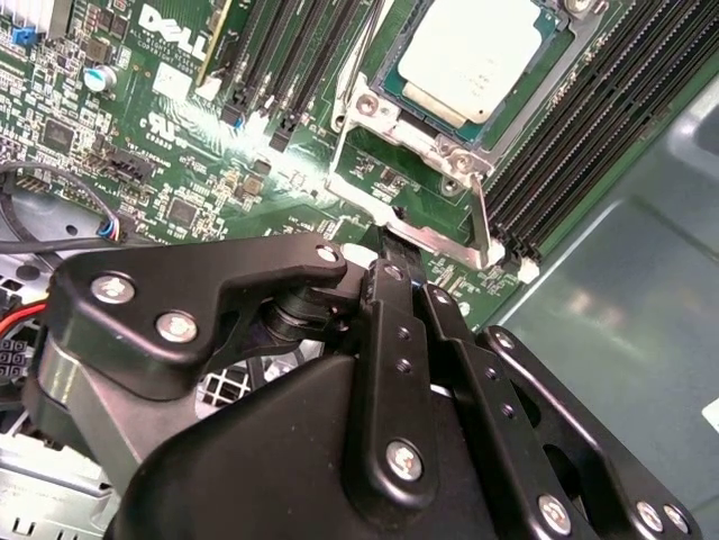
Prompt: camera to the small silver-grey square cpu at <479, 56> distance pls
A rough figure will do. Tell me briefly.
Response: The camera is 16 centimetres from the small silver-grey square cpu at <479, 56>.

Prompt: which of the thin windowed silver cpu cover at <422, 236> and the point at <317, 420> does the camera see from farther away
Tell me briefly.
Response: That would be the thin windowed silver cpu cover at <422, 236>.

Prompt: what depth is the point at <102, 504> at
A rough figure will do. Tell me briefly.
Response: 19 centimetres from the camera.

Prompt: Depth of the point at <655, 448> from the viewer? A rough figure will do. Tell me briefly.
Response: Its depth is about 14 centimetres.

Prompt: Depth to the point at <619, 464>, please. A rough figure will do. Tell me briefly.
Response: The camera is 9 centimetres from the point at <619, 464>.

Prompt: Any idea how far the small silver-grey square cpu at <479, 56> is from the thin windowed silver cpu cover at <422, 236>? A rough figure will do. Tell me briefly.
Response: About 7 centimetres apart.

